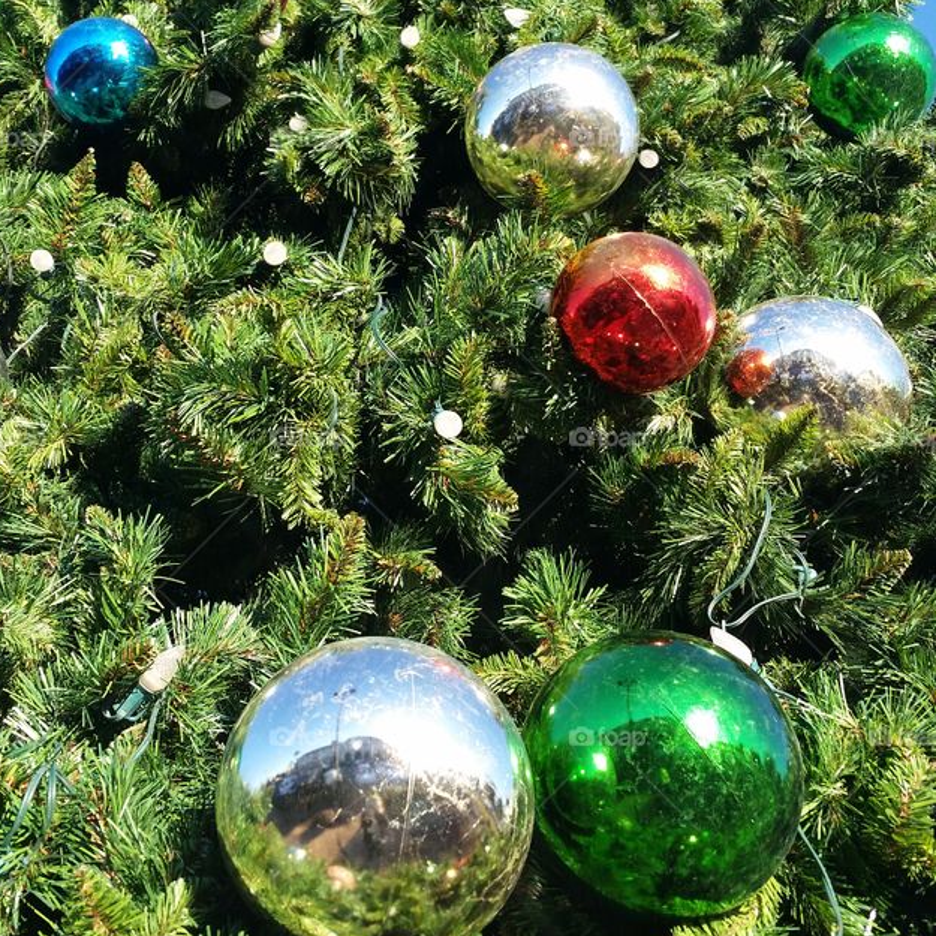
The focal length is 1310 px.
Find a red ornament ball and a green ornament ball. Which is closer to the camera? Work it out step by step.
Red ornament ball: at (635, 310), depth ≈ 106.7 cm
Green ornament ball: at (664, 776), depth ≈ 85.4 cm
Compare the depths: 85.4 < 106.7
Answer: green ornament ball
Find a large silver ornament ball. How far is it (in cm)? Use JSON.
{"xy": [378, 801], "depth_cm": 79.2}
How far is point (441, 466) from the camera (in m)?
1.051
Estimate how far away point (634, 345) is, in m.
1.077
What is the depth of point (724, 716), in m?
0.863
